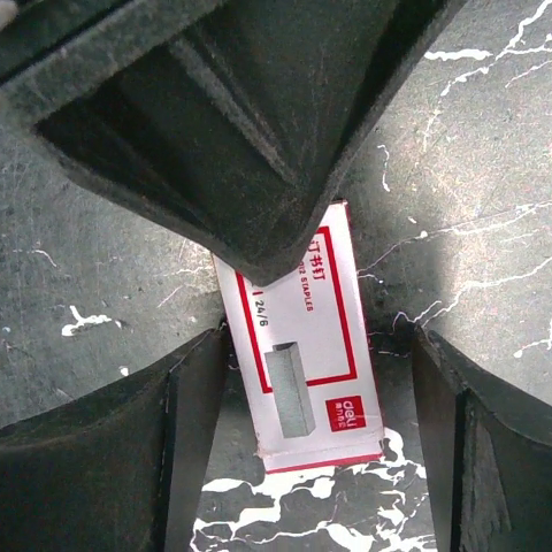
Lining my fingers up with the small red-and-white box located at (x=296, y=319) takes a sideways move of 0.5cm left.
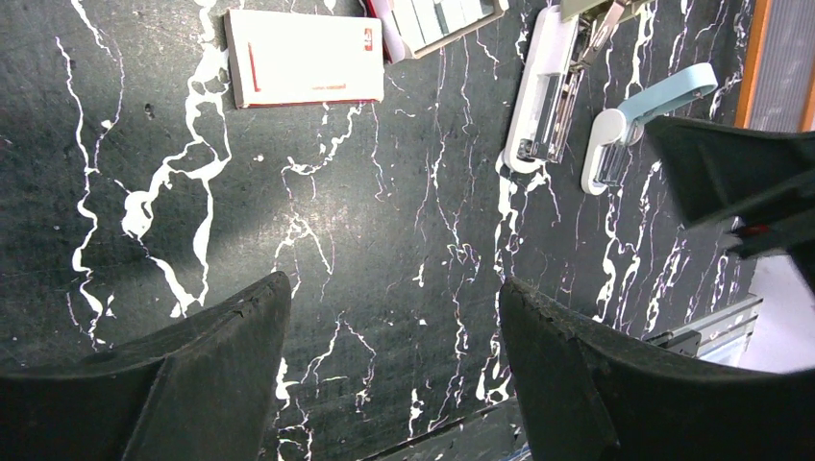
Lining my fingers up with the shorter light blue stapler takes a sideways move of 16.3cm right.
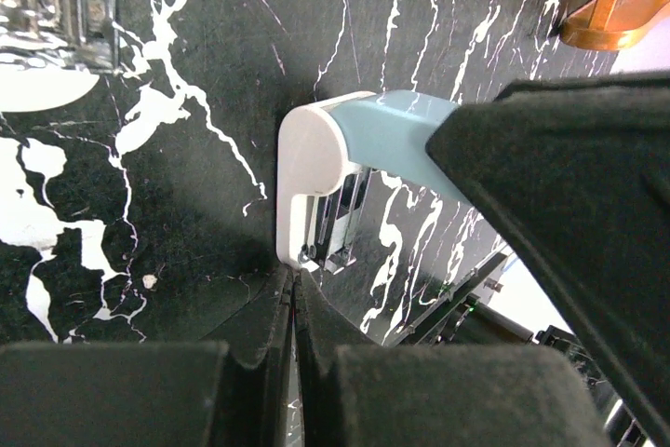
Lining my fingers up with the stapler located at (x=358, y=132) takes a sideways move of 1.8cm right.
